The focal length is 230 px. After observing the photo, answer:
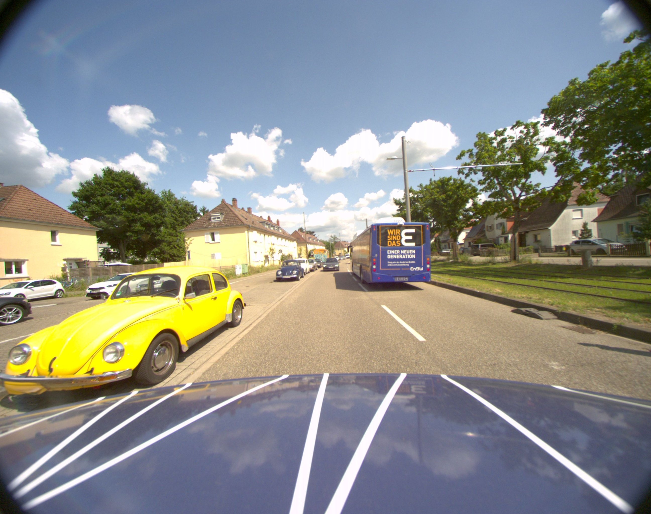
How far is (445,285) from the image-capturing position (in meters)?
10.6

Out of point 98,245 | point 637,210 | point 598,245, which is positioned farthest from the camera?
point 98,245

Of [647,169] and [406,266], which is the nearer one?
[406,266]

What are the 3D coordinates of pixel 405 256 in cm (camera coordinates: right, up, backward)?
(301, 11, -870)

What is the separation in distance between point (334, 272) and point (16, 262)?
27408mm

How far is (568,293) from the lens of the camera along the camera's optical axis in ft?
26.1

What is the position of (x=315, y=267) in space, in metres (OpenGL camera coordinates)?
(-1.26, -0.91, -25.82)

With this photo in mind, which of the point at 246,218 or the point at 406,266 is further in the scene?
the point at 246,218

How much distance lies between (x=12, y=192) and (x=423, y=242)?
1422 inches

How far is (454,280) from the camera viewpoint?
1258cm

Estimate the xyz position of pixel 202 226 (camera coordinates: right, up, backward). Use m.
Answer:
(-17.01, 4.55, -31.23)

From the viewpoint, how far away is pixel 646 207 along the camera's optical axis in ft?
64.4

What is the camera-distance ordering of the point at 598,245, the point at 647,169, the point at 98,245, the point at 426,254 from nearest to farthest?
the point at 426,254 → the point at 647,169 → the point at 598,245 → the point at 98,245

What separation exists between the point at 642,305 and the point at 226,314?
34.2 ft

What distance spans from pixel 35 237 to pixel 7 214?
2.36 metres

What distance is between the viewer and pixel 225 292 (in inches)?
204

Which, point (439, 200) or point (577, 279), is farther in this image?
point (439, 200)

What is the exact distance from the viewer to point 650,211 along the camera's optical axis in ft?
63.4

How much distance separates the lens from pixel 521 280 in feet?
37.5

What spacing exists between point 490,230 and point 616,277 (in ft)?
126

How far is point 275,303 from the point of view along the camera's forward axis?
8.60 meters

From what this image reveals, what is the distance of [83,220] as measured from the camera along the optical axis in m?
26.8

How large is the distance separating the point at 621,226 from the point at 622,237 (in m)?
2.65
